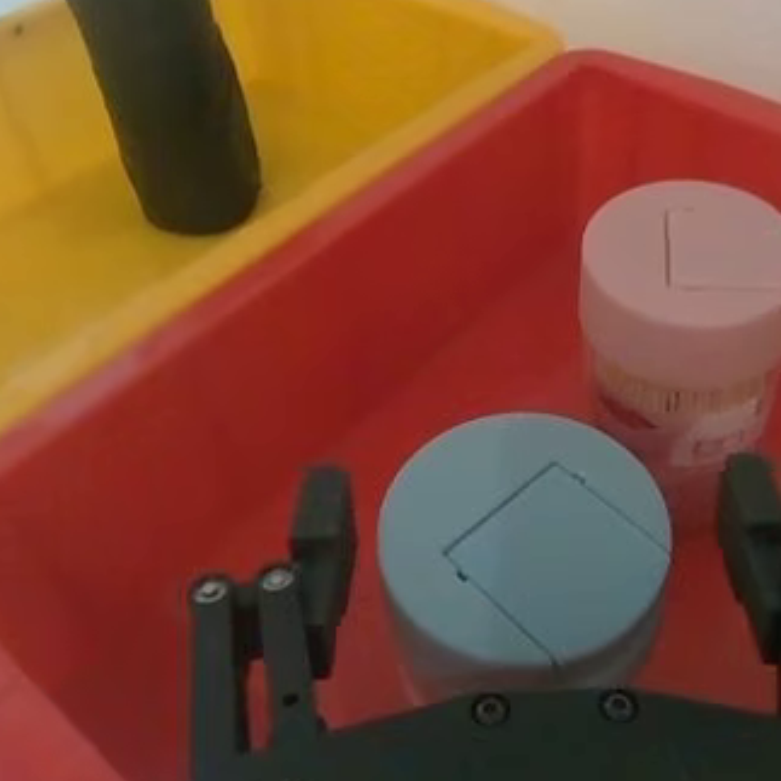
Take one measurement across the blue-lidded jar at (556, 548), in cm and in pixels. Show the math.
Actual span ≈ 4.8 cm
Opposite edges: (378, 555), (670, 545)
Apparent span = sqrt((670 - 378)^2 + (555 - 545)^2) = 292 px
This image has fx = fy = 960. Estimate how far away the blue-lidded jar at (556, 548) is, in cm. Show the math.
Distance = focal length * actual span / apparent span = 960 * 4.8 / 292 = 15.8 cm
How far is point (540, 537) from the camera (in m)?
0.148
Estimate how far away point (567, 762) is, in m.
0.105
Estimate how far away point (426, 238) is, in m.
0.275
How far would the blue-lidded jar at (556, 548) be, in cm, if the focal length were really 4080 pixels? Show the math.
Distance = focal length * actual span / apparent span = 4080 * 4.8 / 292 = 67.1 cm
